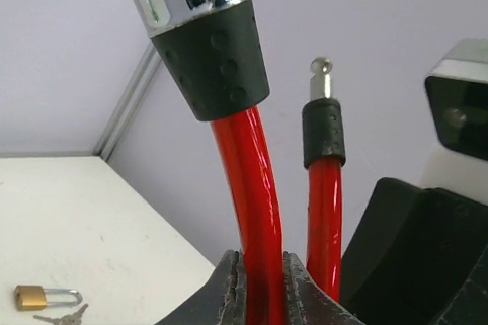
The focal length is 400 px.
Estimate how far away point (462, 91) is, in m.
0.14
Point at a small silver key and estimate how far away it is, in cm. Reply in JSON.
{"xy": [77, 318], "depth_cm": 46.8}
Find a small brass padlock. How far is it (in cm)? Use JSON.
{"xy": [29, 296], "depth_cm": 44.1}
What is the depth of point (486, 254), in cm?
13.5
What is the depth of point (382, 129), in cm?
63.0
